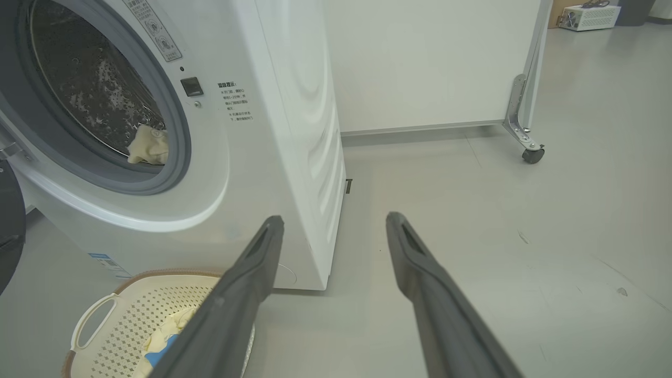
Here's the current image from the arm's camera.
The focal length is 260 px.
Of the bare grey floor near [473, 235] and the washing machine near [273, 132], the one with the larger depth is the bare grey floor.
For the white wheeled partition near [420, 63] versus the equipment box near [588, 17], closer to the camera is the white wheeled partition.
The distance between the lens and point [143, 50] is 29.5 cm.
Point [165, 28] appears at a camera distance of 27.4 cm.
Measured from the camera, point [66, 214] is 50.1 cm away.
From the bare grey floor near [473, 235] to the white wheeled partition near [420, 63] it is 53.6 cm.
